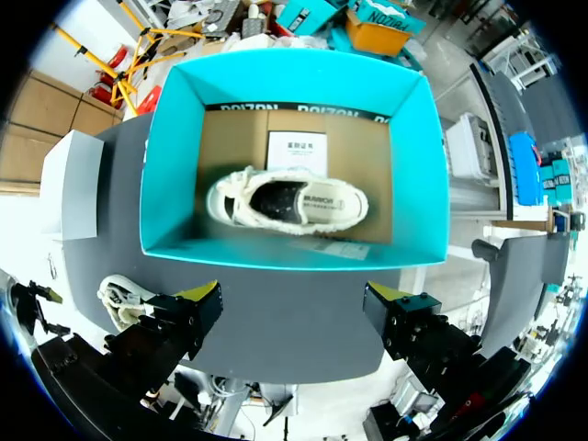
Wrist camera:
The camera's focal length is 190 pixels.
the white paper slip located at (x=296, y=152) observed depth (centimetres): 34.6
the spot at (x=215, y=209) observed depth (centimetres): 28.9
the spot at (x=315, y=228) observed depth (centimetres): 25.8
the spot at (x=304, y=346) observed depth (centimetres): 35.3
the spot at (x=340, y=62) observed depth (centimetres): 20.9
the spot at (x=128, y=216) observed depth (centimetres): 34.8
